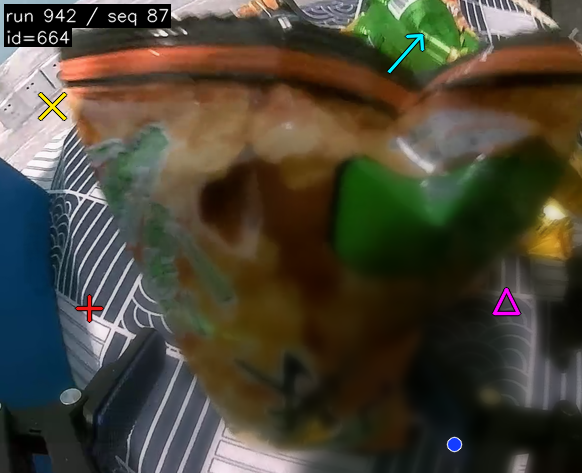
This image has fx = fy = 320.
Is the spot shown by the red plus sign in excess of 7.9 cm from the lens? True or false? true
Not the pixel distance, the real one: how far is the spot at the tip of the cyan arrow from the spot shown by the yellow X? 81.9 cm
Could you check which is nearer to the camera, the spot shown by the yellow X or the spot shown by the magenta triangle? the spot shown by the magenta triangle
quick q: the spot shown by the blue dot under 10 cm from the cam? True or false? true
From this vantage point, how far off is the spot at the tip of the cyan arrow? 12.3 cm
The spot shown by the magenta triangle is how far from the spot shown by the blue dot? 11.2 cm
